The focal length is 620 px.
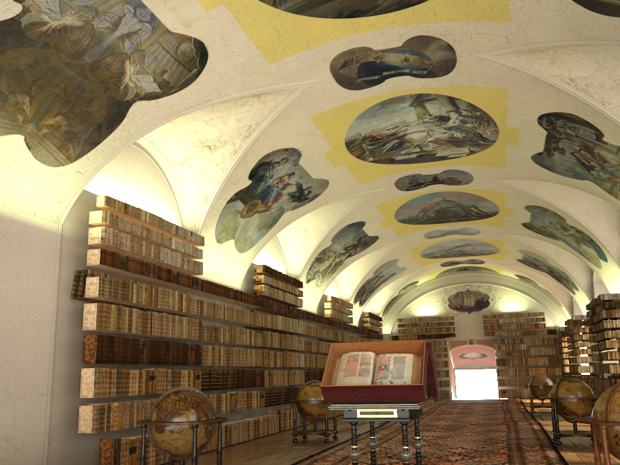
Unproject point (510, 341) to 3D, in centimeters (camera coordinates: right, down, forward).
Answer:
(1156, 626, 3552)

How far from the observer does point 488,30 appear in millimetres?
10683

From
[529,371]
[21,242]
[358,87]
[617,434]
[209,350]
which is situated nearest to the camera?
[617,434]

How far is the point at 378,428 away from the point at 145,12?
13.0m

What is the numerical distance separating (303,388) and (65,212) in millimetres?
7208

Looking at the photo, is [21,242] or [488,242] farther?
[488,242]

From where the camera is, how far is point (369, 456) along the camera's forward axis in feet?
38.0

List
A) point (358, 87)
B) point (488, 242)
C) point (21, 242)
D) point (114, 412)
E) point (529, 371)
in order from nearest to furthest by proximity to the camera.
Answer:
point (21, 242) < point (114, 412) < point (358, 87) < point (488, 242) < point (529, 371)

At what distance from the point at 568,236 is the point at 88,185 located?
658 inches

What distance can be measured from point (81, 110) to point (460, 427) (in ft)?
43.1

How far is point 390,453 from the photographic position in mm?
12067

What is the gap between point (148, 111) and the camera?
10994mm

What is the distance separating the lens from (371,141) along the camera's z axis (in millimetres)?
15908

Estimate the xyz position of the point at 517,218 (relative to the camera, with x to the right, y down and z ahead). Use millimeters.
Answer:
(7651, -511, 22808)

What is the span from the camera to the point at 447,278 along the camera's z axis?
3812 centimetres

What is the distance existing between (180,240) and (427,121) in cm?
652

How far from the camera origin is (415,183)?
19781 mm

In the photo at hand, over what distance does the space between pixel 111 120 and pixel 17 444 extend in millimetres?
5353

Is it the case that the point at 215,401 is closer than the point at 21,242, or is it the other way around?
the point at 21,242

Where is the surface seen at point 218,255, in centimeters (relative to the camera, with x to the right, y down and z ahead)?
(-240, 61, 1623)

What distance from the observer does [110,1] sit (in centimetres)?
868

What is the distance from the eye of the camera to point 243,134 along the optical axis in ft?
44.6

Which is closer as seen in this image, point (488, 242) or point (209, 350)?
point (209, 350)
